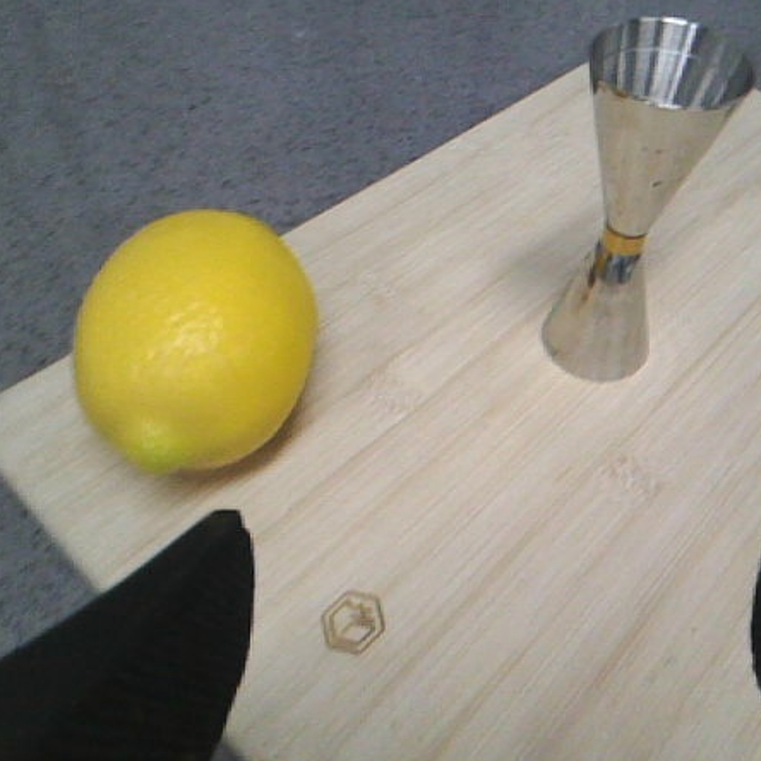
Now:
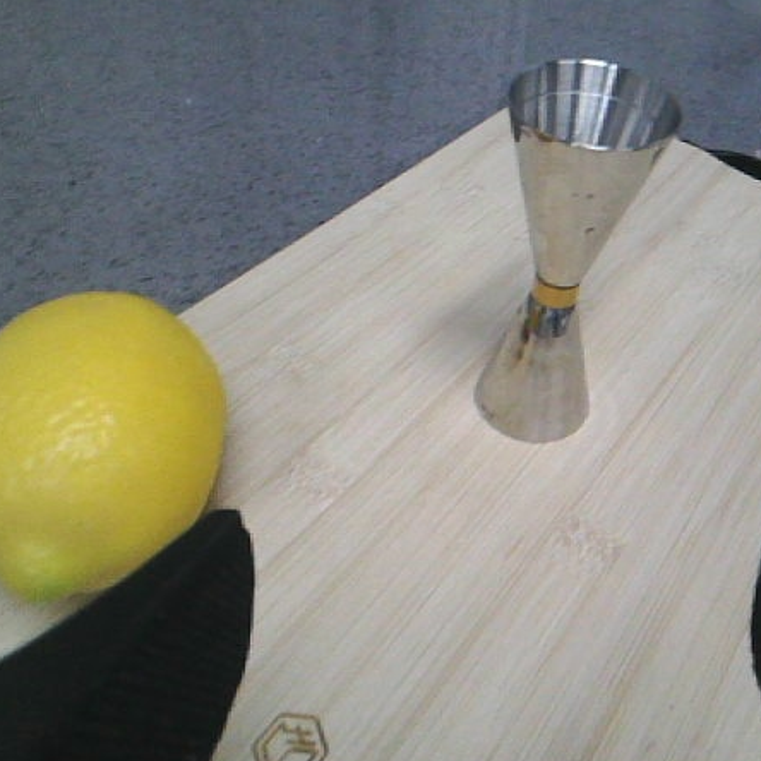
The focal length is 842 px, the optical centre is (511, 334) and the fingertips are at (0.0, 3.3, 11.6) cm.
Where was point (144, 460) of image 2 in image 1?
[246, 360]
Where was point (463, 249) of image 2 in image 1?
[544, 193]
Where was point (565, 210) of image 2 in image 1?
[636, 164]
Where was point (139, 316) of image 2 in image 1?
[246, 235]
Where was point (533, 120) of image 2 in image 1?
[612, 75]
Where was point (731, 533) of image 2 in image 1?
out of view
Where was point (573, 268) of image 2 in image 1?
[640, 219]
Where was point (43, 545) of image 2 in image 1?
[159, 425]
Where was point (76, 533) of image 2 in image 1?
[187, 417]
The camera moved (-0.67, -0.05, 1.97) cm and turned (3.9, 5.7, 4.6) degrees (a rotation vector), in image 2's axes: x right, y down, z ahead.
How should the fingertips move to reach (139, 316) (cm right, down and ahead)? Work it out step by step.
Same point in image 1: (246, 235)
Lens distortion: small
With the camera's turn undone = (246, 235) rotated by (-3.9, -5.7, -4.6) degrees = (147, 316)
Shift in x = 147 - 139 = 8 px, too small to triangulate
Estimated depth ≈ 22.4 cm
Right of the camera = (x - centre x) * depth / focal length = (139 - 511) * 22.4 / 842 = -9.9 cm
Down from the camera = (y - centre y) * depth / focal length = (316 - 334) * 22.4 / 842 = -0.5 cm
Offset = (right, down, depth) - fingertips = (-9.9, -0.5, 22.4) - (0.0, 3.3, 11.6) = (-9.9, -3.8, 10.8) cm
Would closing now pinch that exact spot? no
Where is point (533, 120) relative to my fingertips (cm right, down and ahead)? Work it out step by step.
Same point in image 1: (612, 75)
Lens distortion: small
With the camera's turn undone = (612, 75) rotated by (-3.9, -5.7, -4.6) degrees = (508, 134)
Shift in x = 508 - 533 = -25 px
Pixels from centre = 508 - 511 = -3 px
Depth = (focal length * move right - pixels from centre * move ahead) / shift = (842 * (-0.67) - (-3) * 1.97) / (-25) = (-564.14 - (-5.91)) / (-25) = -558.23 / (-25) = 22.3 cm
Right of the camera = (x - centre x) * depth / focal length = (533 - 511) * 22.3 / 842 = 0.6 cm
Down from the camera = (y - centre y) * depth / focal length = (120 - 334) * 22.3 / 842 = -5.7 cm
Offset = (right, down, depth) - fingertips = (0.6, -5.7, 22.3) - (0.0, 3.3, 11.6) = (0.6, -9.0, 10.7) cm
Would closing now pinch that exact spot? no
